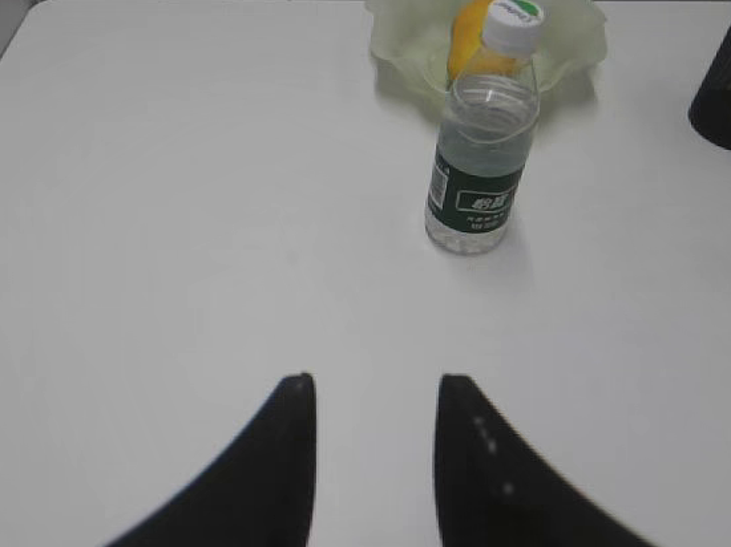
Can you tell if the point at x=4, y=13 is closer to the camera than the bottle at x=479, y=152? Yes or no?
no
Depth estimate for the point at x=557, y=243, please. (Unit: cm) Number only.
46.7
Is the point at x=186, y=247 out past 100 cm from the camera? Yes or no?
no
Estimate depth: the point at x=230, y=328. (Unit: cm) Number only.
41.0
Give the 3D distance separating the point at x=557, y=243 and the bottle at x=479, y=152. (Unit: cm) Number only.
11.9
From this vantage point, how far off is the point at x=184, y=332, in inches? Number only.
16.0
